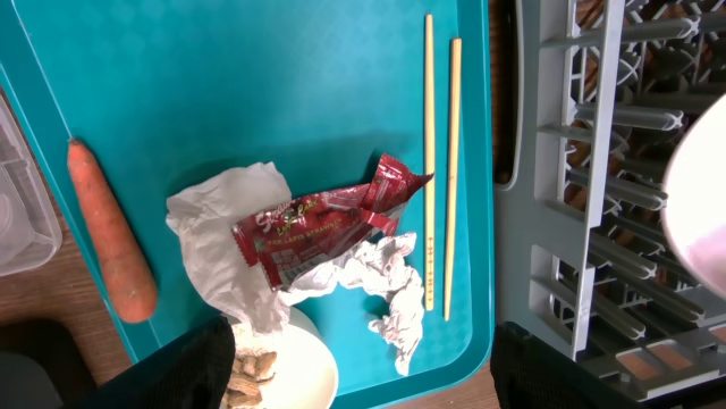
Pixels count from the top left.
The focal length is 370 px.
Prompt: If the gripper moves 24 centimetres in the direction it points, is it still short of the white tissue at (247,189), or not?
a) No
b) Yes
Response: a

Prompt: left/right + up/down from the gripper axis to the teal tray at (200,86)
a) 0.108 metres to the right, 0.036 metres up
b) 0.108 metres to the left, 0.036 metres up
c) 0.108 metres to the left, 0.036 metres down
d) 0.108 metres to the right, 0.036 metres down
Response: b

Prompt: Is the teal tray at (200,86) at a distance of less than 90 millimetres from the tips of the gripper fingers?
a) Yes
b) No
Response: b

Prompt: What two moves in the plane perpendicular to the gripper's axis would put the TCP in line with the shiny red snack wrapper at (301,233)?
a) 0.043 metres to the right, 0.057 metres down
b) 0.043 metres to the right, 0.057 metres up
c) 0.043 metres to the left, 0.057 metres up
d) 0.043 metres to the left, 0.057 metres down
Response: d

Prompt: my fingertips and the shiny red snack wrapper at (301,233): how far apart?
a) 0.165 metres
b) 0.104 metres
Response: a

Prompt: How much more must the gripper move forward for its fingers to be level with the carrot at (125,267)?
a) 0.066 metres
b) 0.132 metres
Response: b

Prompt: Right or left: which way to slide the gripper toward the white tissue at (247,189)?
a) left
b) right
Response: a

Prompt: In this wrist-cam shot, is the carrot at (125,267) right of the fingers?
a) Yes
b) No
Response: b

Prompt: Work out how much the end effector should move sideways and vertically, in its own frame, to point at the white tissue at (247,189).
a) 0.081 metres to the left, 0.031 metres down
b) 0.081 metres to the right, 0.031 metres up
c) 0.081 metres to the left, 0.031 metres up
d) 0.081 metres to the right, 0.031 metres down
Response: a

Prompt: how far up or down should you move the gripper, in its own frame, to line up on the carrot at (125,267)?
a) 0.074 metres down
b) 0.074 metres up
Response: a

